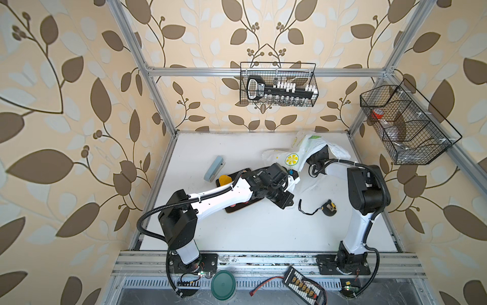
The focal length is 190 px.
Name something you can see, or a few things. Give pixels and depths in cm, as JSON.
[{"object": "green round lid", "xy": [223, 285], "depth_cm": 62.5}, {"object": "black connector board", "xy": [300, 285], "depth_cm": 69.5}, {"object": "red black cable", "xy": [265, 282], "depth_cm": 71.8}, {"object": "small black strap tool", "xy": [329, 209], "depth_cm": 87.7}, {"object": "red cap plastic bottle", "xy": [394, 130], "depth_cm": 80.1}, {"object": "black tool set in basket", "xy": [285, 92], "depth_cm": 83.2}]
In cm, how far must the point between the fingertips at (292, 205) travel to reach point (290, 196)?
11.1
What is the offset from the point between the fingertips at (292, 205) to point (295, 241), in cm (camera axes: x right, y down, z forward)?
2.9, 17.9, 6.8
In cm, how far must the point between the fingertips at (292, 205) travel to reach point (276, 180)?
19.5
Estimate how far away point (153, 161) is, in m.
1.04
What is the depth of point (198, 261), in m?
0.67
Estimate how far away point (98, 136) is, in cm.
67.5
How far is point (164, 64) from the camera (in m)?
0.93
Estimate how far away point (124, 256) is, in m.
0.79
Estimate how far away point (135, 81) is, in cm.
88.6
